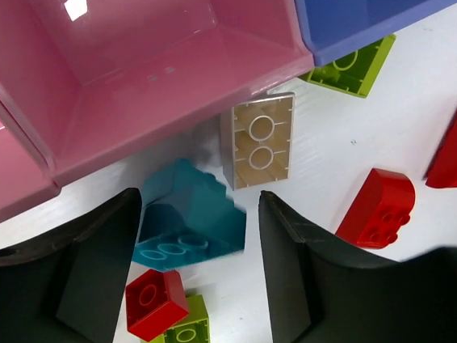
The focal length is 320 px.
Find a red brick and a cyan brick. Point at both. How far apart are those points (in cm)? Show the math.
Red brick: pixel (375, 207), depth: about 20.7 cm
Cyan brick: pixel (188, 223), depth: about 12.7 cm
Offset across the image: about 11.8 cm
Depth offset = 20.7 - 12.7 = 8.0 cm
Straight-line distance = sqrt(offset across the image^2 + depth offset^2) = sqrt(11.8^2 + 8.0^2) = 14.3 cm
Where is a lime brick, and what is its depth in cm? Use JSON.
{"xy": [350, 65], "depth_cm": 14.7}
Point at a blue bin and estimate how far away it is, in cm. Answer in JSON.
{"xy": [370, 5], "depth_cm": 9.6}
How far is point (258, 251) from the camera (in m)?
0.221
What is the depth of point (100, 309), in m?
0.098
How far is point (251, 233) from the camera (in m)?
0.210
